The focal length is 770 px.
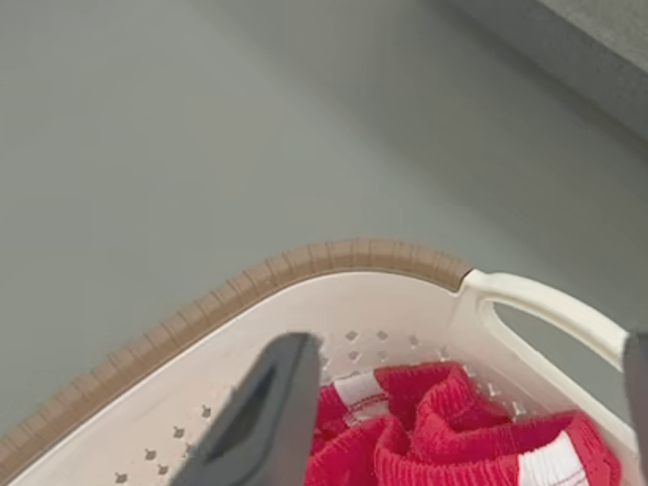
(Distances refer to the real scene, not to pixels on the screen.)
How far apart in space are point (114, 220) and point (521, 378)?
0.302 meters

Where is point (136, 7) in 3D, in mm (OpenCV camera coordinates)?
(-130, -168, 597)

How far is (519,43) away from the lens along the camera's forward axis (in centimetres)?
48.1

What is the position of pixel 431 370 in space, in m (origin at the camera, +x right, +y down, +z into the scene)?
(0.045, 0.053, 0.313)

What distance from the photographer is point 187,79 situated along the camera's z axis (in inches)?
21.93

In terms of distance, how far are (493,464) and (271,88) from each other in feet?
1.192

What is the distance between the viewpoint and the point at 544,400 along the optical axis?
273mm

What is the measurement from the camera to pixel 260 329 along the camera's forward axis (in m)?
0.289

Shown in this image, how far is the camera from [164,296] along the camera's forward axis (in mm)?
464

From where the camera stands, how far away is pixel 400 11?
586mm

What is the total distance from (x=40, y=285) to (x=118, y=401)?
0.229 meters

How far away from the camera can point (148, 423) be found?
0.939ft

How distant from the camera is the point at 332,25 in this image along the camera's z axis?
58.0 centimetres

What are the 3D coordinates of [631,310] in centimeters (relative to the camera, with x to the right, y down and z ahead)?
(18.6, 4.0, 43.5)

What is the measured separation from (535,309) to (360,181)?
26.6 centimetres

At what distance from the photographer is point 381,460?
0.275 meters
